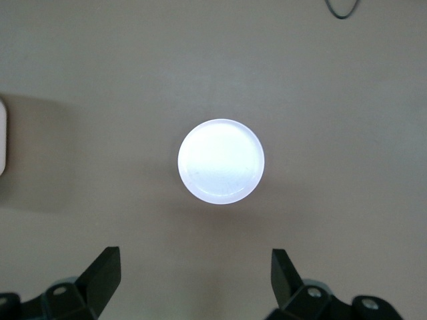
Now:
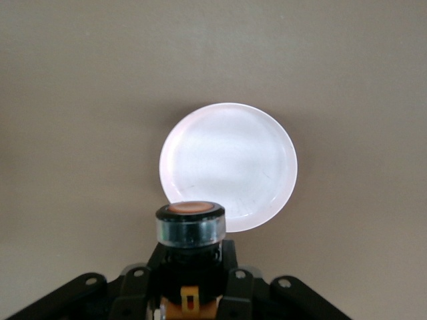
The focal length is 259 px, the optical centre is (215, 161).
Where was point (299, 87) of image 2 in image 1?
[265, 112]
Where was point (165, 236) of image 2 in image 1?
moved
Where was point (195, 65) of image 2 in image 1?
[203, 97]
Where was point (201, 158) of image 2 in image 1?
[204, 154]
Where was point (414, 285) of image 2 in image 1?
[347, 249]
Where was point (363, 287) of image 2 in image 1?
[313, 251]
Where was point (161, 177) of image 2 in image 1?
[178, 165]
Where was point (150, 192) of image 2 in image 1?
[168, 177]
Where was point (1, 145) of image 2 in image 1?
[73, 142]
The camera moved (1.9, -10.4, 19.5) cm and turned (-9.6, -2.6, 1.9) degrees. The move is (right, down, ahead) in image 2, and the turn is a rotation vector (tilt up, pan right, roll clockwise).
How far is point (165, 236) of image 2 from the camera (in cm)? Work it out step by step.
Match in image 1: it moved, so can't triangulate
Depth by eye ≈ 11.8 cm
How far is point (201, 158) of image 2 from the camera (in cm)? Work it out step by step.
Match in image 1: (204, 154)
Lens distortion: small
Corrected for the turn = (204, 154) rotated by (9.6, 2.6, -1.9) degrees = (215, 110)
Parallax in y = 110 − 158 = -48 px
Pixels from centre = 110 − 161 = -51 px
Depth = (focal length × move down − pixels from centre × move ahead) / parallax = (259 × (-10.4) − (-51) × 19.5) / (-48) = (-2693.6 − (-994.5)) / (-48) = -1699.1 / (-48) = 35.4 cm
